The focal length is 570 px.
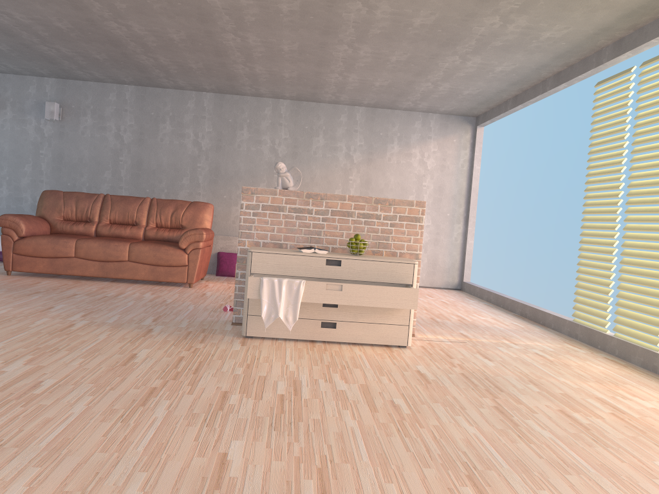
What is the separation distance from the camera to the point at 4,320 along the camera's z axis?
3.90 m

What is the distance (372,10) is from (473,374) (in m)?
2.78

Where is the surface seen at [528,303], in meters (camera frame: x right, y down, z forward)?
(2.10, 0.60, 6.02)

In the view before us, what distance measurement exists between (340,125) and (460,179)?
187 cm

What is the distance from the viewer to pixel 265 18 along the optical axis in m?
4.72

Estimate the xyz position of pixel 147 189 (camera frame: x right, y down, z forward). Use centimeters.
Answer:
(-249, -79, 782)

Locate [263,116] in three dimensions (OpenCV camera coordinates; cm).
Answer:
(-91, -181, 788)

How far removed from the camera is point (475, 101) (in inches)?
281

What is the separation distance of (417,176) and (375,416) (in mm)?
5897

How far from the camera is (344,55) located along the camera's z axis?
18.3ft

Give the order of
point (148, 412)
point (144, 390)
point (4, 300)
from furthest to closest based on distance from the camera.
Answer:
point (4, 300) > point (144, 390) > point (148, 412)

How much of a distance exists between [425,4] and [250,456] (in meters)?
3.43

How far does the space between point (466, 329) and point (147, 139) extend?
16.8 feet

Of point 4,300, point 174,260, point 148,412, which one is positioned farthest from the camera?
point 174,260

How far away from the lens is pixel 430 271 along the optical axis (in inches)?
321

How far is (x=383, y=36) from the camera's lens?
194 inches

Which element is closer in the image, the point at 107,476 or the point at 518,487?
the point at 107,476

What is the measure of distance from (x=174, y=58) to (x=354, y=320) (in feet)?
12.7

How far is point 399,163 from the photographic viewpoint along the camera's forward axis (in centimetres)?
804

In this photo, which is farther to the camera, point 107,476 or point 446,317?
point 446,317

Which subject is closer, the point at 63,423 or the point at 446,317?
the point at 63,423

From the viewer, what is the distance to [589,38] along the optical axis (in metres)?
4.58

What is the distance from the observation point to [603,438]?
247 cm
